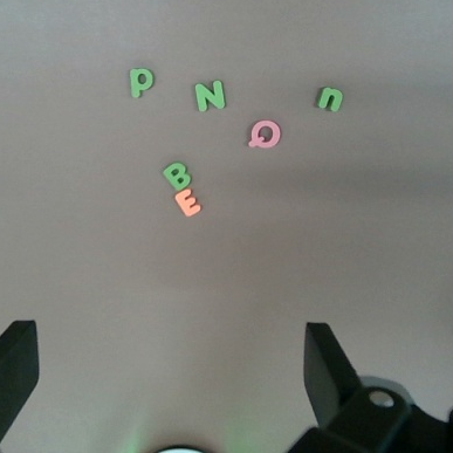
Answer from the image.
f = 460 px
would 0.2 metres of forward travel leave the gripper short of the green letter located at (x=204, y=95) yes
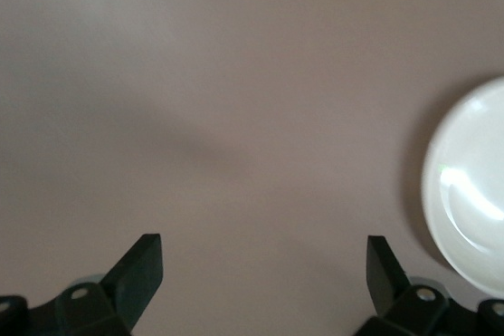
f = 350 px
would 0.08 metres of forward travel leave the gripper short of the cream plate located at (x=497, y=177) yes
